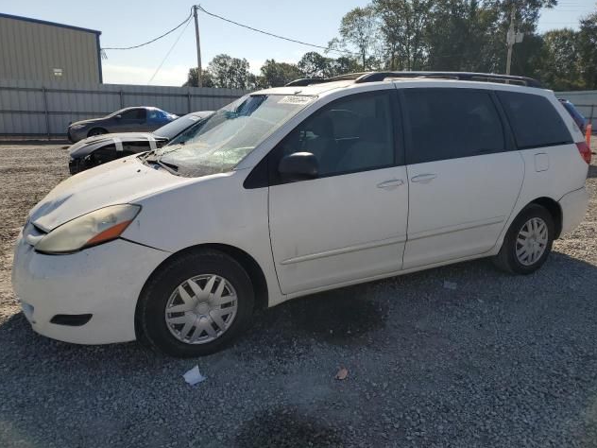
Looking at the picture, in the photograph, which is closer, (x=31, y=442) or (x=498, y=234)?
(x=31, y=442)

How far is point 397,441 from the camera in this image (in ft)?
7.77

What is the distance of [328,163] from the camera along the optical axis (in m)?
3.35

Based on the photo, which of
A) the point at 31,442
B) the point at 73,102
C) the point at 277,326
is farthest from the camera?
the point at 73,102

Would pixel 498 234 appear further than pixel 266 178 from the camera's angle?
Yes

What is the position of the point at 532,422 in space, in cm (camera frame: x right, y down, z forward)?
(124, 105, 250)

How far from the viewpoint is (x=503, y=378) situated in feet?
9.51

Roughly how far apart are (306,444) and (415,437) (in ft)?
1.83

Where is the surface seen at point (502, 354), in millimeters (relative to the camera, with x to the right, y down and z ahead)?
(1368, 880, 3170)

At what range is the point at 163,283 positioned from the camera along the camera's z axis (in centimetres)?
286

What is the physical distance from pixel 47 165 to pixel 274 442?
10866mm

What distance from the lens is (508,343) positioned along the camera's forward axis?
10.9 ft

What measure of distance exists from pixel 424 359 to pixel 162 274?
1.77 meters

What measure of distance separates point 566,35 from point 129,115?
5538 cm

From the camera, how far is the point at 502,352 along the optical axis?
126 inches

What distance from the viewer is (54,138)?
796 inches

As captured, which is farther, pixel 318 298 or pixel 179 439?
pixel 318 298

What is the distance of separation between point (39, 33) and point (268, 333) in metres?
28.8

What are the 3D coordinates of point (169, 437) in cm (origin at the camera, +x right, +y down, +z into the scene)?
(-66, 108, 239)

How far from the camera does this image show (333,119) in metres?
3.44

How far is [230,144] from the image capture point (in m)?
3.48

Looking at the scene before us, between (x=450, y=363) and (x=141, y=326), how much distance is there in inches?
78.1

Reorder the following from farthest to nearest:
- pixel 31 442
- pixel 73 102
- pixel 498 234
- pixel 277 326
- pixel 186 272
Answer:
pixel 73 102 > pixel 498 234 > pixel 277 326 > pixel 186 272 > pixel 31 442
